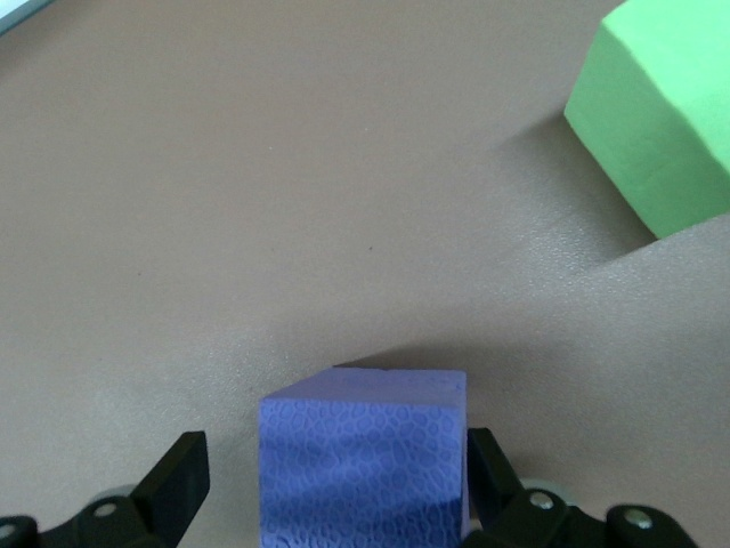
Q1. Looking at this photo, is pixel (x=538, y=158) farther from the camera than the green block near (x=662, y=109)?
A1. Yes

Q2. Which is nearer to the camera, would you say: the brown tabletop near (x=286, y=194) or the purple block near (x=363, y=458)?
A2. The purple block

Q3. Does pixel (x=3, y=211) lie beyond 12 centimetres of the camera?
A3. Yes

